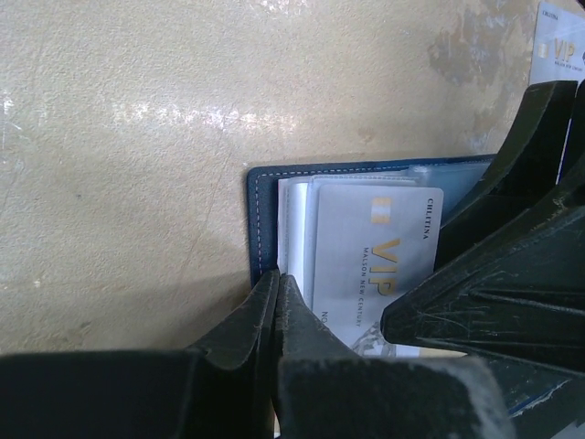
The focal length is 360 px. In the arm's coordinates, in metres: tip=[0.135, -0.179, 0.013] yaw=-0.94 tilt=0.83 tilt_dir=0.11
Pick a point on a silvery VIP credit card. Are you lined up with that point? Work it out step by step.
Silvery VIP credit card: pixel (377, 230)
Going straight down, the gripper lands at: (273, 277)
Error right in the image ≈ 0.041 m
Error up in the image ≈ 0.020 m
Image right, in the arm's axes = (cos(yaw), sin(yaw)) = (cos(-0.94), sin(-0.94)) = (0.590, -0.808)
Image up, in the arm's axes = (-sin(yaw), cos(yaw)) = (0.808, 0.590)
Move = error right × image right + error up × image up = 0.041 × (0.590, -0.808) + 0.020 × (0.808, 0.590) = (0.040, -0.021) m
Target = tip + move = (0.135, -0.179) + (0.040, -0.021) = (0.175, -0.200) m
Distance to move = √(0.040² + (-0.021)²) = 0.045 m
Lined up (within 0.02 m)? 0.045 ≥ 0.02, so no
